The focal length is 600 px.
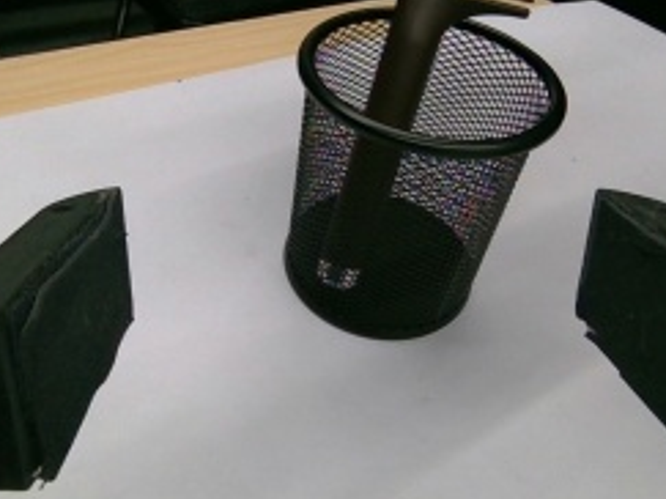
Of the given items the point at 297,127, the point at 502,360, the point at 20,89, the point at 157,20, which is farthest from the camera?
the point at 157,20

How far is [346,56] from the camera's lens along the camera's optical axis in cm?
22.6

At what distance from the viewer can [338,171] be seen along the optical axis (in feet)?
0.641

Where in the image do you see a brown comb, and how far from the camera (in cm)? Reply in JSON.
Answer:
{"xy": [396, 69], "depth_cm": 16.7}

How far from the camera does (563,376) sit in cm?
24.0

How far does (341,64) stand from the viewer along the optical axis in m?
0.228

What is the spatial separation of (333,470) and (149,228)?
0.441ft

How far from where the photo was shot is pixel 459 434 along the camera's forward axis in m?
0.217

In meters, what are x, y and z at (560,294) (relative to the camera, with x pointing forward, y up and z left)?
(0.271, -0.020, -0.102)

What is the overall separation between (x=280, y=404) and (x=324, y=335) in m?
0.035

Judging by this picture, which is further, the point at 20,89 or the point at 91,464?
the point at 20,89

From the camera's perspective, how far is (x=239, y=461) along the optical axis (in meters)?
0.199

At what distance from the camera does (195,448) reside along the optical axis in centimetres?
20.0

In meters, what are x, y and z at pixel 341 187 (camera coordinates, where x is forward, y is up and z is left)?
(0.199, 0.021, -0.003)

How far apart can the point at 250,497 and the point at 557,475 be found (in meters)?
0.106

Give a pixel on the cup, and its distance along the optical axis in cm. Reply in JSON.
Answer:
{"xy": [417, 204], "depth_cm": 19.1}

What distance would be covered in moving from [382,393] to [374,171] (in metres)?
0.087

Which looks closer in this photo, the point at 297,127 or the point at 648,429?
the point at 648,429

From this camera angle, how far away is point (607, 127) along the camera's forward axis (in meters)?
0.374
